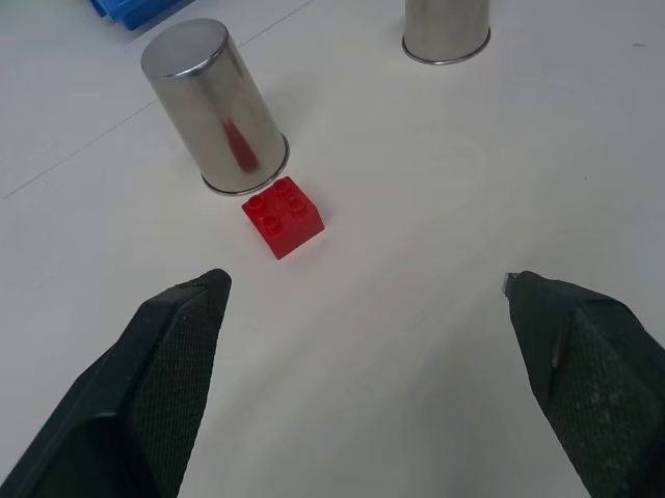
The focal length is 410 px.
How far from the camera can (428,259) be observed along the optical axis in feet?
0.68

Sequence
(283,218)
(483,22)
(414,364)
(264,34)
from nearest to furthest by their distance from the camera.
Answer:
(414,364), (283,218), (483,22), (264,34)

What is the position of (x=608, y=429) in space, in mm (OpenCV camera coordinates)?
(43, 28, 63)

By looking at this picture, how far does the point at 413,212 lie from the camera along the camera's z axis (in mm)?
225

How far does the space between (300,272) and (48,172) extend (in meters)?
0.24

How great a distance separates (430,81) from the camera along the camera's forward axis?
0.896ft

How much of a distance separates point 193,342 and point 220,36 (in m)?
0.18

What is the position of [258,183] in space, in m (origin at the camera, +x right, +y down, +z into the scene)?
(-0.047, -0.043, 0.259)

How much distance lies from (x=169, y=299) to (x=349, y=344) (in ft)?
0.41

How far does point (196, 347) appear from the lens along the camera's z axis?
80 mm

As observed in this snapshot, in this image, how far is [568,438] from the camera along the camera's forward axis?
73mm

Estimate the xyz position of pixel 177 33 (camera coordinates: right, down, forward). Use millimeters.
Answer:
(-81, -114, 213)

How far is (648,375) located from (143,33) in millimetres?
466

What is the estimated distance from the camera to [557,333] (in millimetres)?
77

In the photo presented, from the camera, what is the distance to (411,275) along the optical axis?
0.20m

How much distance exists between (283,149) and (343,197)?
2.25 inches

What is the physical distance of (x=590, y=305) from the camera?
7.2 centimetres

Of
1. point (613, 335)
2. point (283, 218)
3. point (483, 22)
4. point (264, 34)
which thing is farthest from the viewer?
point (264, 34)

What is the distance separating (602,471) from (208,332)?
0.07 metres

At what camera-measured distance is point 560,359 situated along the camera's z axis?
0.08m

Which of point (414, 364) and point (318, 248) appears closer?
point (414, 364)

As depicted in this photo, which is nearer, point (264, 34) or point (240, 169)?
point (240, 169)

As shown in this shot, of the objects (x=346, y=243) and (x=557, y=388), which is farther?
(x=346, y=243)
